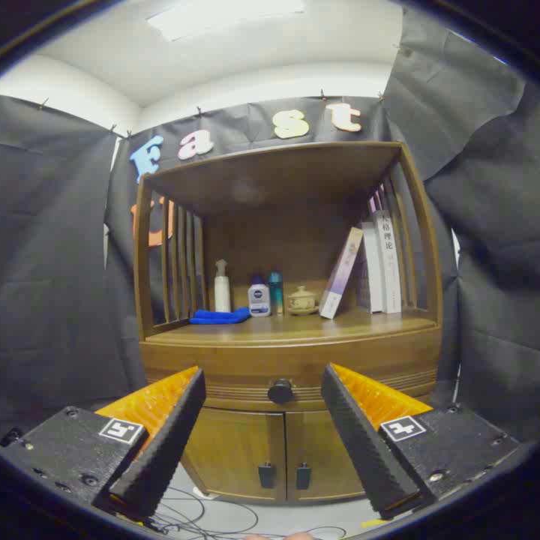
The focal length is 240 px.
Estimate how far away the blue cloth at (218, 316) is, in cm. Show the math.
Actual size ~ 15.2 cm
Edge pixels: (191, 318), (249, 315)
Apparent size = sqrt((249 - 191)**2 + (318 - 315)**2) = 58 px
Distance = focal length * actual size / apparent size = 240 * 15.2 / 58 = 62.9 cm
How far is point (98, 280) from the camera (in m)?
1.028
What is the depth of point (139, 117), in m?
1.369
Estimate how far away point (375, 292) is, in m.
0.514
